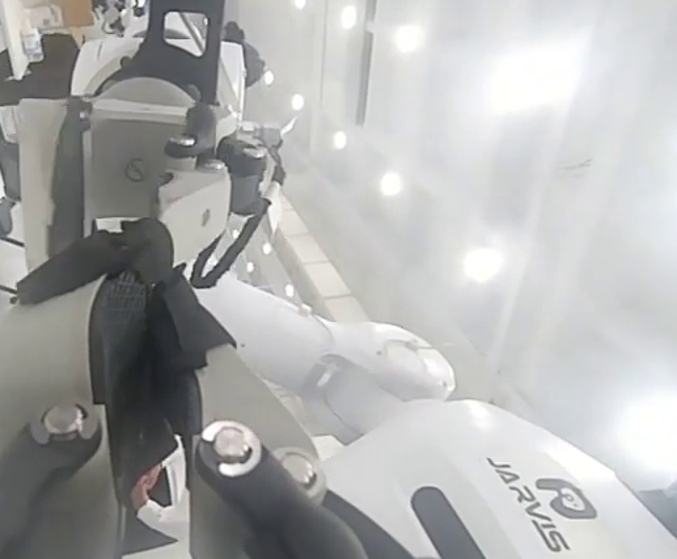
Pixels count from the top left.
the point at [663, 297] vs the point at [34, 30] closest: The point at [34, 30]
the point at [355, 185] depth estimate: 7.23 m
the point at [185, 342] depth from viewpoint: 0.11 m
